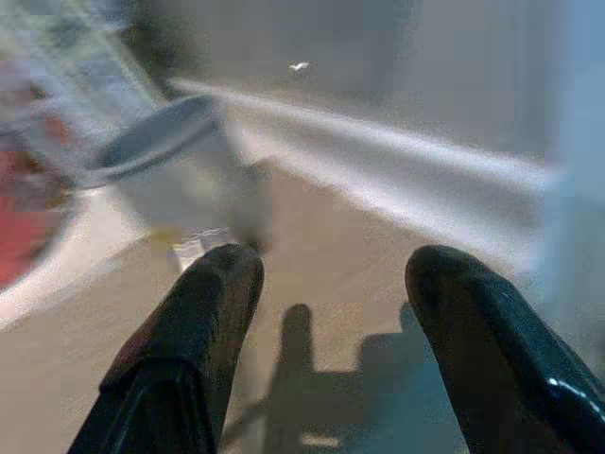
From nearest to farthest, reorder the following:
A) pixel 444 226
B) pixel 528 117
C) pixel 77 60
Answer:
pixel 528 117, pixel 444 226, pixel 77 60

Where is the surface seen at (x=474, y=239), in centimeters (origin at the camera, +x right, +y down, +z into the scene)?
(8.0, 0.5, 18.8)

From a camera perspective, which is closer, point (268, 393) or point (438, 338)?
point (438, 338)

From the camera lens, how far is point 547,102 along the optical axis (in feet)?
0.419

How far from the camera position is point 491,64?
136 mm

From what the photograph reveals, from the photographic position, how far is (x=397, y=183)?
22.8 centimetres

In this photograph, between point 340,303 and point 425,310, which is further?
point 340,303

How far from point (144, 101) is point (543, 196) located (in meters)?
0.346

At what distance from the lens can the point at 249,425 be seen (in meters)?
0.173

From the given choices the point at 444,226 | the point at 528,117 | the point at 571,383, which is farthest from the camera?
the point at 444,226

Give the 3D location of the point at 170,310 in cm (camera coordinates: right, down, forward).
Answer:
(-2.5, 1.5, 6.9)

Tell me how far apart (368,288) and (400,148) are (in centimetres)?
8.0

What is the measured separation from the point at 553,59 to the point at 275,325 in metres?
0.166

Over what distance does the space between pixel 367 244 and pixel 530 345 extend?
16.5cm

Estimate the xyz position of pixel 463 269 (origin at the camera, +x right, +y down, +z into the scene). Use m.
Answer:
(0.033, 0.008, 0.081)

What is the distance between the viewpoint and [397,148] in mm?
218

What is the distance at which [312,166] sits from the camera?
30.4 centimetres

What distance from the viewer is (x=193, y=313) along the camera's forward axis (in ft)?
0.222

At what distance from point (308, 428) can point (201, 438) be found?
11.0 centimetres

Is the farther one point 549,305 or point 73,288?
point 73,288

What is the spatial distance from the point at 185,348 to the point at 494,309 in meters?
0.053

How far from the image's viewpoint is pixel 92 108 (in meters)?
0.332

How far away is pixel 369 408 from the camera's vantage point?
0.518 feet
